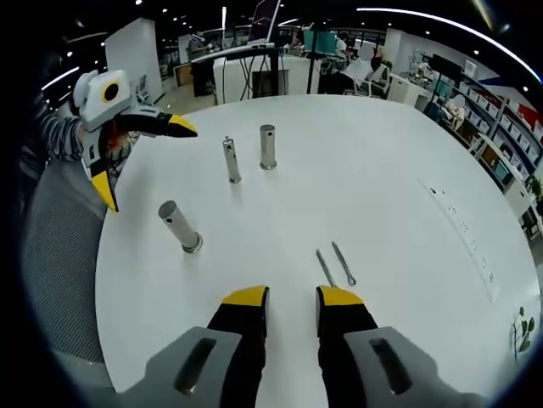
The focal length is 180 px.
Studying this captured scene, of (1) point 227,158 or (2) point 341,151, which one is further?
(2) point 341,151

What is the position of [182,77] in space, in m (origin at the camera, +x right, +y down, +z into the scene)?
(-2.749, -3.583, 3.407)

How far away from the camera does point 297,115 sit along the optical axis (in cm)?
39.4

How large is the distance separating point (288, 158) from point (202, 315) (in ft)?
0.81

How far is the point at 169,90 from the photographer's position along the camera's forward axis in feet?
11.92

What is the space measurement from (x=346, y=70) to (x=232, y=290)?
2.58m

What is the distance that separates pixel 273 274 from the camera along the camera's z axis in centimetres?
16.9

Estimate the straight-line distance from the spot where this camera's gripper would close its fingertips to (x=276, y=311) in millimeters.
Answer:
40

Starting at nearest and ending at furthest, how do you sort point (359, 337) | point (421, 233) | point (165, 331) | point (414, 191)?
1. point (359, 337)
2. point (165, 331)
3. point (421, 233)
4. point (414, 191)

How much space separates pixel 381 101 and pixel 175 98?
4210mm

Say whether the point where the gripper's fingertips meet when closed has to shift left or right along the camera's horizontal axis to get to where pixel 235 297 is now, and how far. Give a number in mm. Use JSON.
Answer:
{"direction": "left", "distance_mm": 31}

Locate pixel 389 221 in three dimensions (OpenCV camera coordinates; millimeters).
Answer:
(144, 18, 211)

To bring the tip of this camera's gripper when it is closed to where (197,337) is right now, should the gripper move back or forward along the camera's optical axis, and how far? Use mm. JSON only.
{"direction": "back", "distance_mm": 74}

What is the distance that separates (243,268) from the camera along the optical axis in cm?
17.1

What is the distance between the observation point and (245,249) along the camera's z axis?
0.18 meters

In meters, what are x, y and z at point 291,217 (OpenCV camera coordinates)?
(0.011, 0.011, 0.212)

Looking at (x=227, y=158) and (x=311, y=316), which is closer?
(x=311, y=316)

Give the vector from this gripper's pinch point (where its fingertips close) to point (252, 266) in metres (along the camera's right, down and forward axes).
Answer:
(-0.034, -0.003, 0.048)

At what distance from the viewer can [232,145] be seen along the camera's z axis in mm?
199

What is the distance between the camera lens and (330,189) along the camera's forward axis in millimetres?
241

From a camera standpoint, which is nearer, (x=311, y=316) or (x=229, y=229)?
(x=311, y=316)

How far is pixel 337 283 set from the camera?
16.4cm

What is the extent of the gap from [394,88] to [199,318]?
3753mm

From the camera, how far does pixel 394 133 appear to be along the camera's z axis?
385 mm

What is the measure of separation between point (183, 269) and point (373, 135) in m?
0.44

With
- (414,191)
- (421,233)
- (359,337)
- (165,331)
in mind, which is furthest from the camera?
(414,191)

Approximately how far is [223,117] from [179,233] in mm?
343
